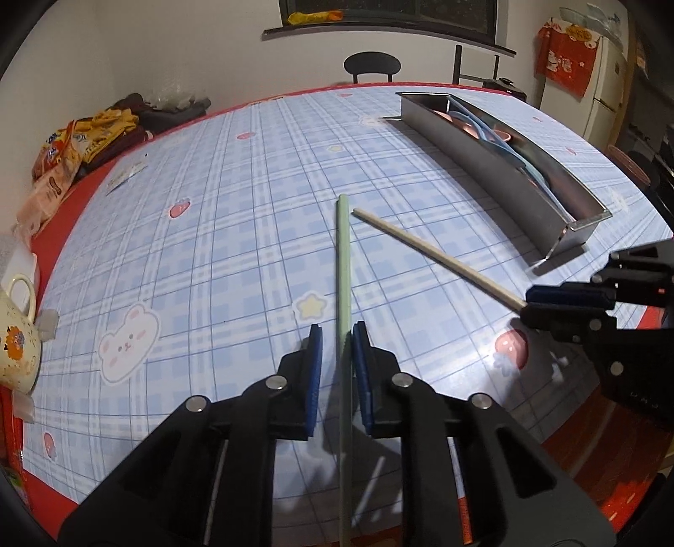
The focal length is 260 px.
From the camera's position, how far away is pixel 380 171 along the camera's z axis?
224 millimetres

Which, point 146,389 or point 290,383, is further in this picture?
point 146,389

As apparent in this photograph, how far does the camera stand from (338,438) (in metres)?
0.099

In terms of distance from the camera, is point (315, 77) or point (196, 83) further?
point (315, 77)

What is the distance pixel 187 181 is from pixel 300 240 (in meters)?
0.182

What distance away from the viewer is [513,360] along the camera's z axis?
0.367ft

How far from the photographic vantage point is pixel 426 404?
0.067 meters

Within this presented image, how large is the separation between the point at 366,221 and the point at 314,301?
7.3cm

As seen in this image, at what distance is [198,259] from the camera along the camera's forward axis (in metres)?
0.171

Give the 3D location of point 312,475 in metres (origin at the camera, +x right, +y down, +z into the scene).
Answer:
(-0.011, 0.091, 0.088)

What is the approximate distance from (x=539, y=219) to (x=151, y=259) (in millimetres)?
306

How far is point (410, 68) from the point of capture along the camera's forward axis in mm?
1035

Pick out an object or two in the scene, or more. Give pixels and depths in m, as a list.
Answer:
- beige chopstick (434, 255): 0.157 m
- blue plaid cloth (236, 236): 0.183 m
- long pale-green chopstick (343, 269): 0.154 m

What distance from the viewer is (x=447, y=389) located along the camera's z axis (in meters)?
0.109

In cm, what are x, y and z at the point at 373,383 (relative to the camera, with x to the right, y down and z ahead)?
(1.2, 3.7, 7.8)

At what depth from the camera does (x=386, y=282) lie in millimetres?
150

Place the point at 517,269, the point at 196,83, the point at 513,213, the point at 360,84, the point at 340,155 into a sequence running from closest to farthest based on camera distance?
1. the point at 517,269
2. the point at 513,213
3. the point at 340,155
4. the point at 360,84
5. the point at 196,83

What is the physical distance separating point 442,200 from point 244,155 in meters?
0.223
